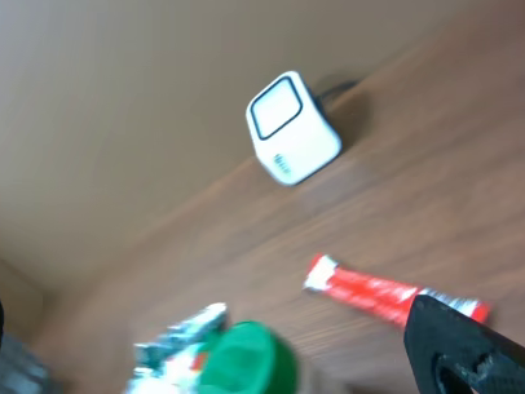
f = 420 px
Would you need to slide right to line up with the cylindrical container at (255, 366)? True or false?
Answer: True.
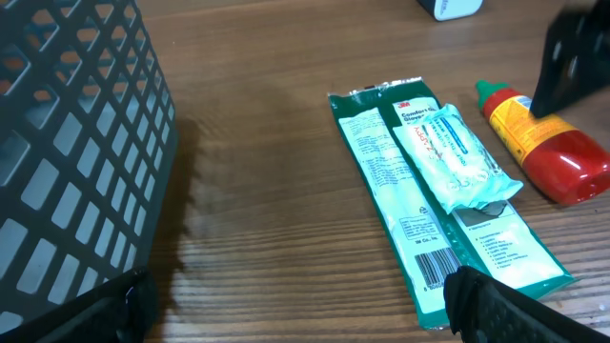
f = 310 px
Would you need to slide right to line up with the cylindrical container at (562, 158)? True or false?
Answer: True.
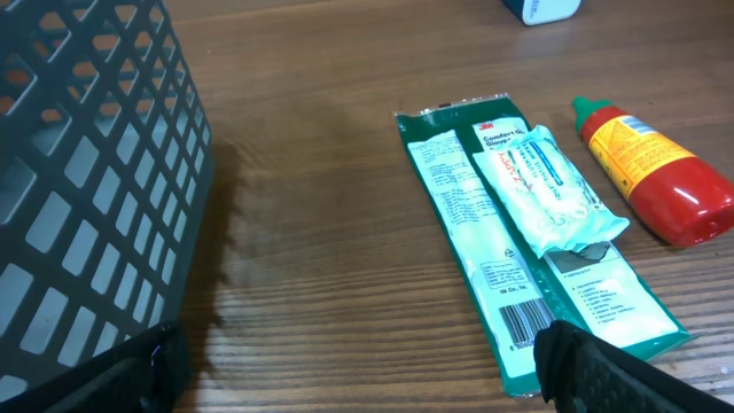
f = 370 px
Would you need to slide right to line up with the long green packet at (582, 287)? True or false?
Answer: True.
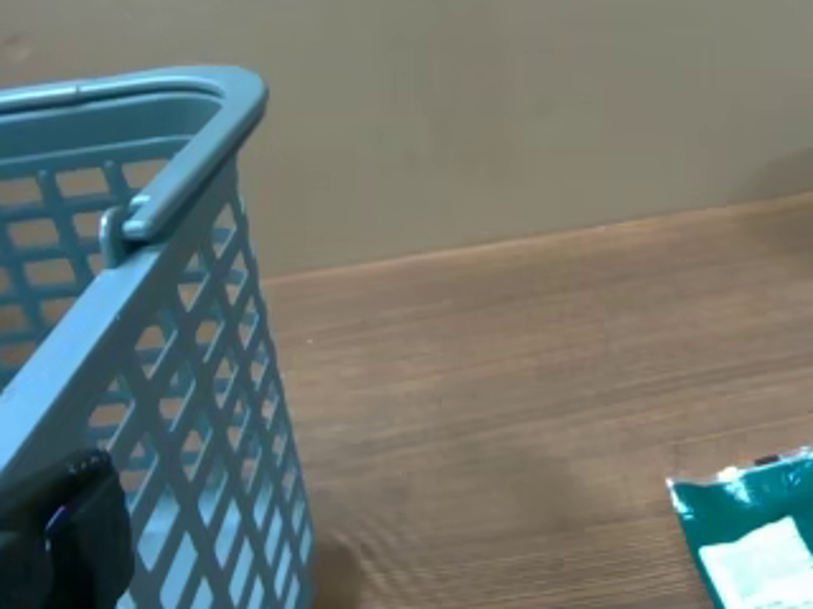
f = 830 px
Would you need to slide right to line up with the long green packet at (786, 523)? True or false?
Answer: True.
